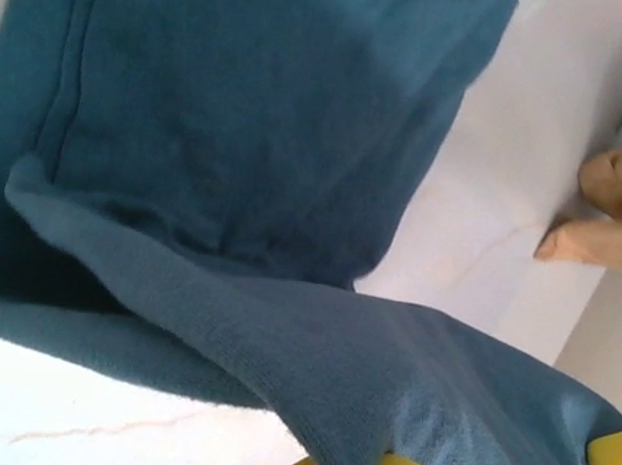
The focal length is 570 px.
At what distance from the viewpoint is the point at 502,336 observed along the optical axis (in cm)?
54.5

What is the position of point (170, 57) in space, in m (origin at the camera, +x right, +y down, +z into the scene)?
(-0.055, -0.068, 0.233)

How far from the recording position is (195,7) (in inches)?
9.16

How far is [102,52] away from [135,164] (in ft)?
0.144

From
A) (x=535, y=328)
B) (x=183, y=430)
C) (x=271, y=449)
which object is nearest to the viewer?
(x=183, y=430)

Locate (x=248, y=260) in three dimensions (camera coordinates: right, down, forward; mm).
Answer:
(-31, 14, 289)

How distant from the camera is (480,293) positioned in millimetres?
483

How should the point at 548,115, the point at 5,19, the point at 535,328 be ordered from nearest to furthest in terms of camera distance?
the point at 5,19 → the point at 548,115 → the point at 535,328

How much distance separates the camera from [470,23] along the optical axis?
12.54 inches

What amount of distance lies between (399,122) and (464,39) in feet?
0.192

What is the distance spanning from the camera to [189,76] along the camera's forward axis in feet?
0.791

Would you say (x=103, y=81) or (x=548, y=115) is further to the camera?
(x=548, y=115)

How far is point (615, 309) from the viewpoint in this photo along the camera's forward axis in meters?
0.715

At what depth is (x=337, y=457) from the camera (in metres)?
0.078

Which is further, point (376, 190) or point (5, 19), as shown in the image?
point (376, 190)

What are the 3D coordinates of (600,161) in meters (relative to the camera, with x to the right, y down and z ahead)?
(0.261, -0.064, 0.503)

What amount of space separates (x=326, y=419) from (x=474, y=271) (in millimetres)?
400

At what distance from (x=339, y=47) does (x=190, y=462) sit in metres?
0.244

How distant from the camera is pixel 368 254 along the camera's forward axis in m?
0.348

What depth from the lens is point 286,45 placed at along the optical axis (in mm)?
267

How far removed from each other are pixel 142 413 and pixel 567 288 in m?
0.491

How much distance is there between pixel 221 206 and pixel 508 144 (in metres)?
0.251

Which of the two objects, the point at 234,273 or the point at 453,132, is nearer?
the point at 234,273
